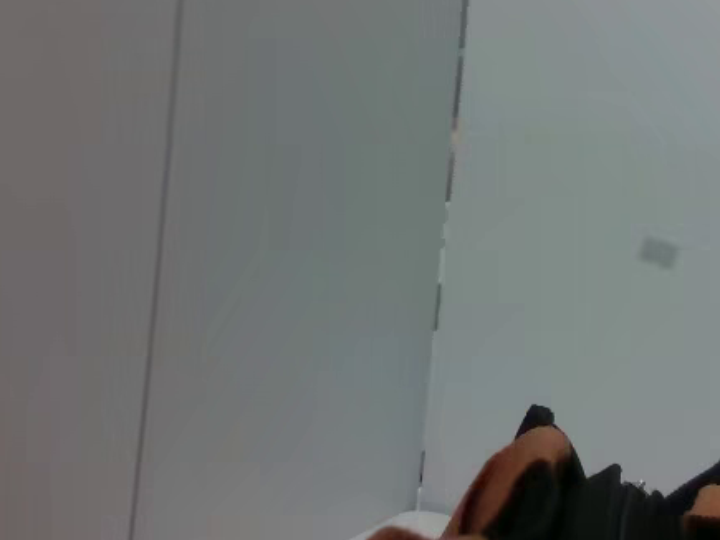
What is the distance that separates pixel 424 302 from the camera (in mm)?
928

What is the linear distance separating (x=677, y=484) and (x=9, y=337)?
0.592 metres

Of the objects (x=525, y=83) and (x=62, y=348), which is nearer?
(x=62, y=348)

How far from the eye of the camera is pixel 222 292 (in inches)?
25.82

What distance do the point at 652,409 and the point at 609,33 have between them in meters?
0.332

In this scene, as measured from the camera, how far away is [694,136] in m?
0.849

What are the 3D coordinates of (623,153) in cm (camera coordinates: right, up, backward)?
(23.2, 10.3, -87.6)

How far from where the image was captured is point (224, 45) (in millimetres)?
626

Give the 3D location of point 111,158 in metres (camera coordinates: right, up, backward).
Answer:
(-0.134, 0.061, -0.554)

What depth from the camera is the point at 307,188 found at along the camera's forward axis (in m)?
0.729

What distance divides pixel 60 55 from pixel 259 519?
0.365 meters

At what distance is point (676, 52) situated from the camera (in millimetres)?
850

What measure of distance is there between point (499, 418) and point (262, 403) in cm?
29.9

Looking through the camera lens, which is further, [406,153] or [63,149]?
[406,153]

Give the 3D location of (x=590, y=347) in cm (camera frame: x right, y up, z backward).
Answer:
(20.6, -6.9, -89.7)

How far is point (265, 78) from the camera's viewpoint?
667 millimetres

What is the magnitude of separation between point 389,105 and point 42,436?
16.01 inches

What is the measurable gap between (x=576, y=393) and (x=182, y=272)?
429 millimetres

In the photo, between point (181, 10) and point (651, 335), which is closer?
point (181, 10)

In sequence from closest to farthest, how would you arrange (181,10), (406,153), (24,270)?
(24,270), (181,10), (406,153)

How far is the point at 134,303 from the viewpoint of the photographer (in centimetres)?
58.5

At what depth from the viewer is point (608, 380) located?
89.1cm

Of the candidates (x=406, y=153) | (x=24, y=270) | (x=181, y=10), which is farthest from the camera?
(x=406, y=153)
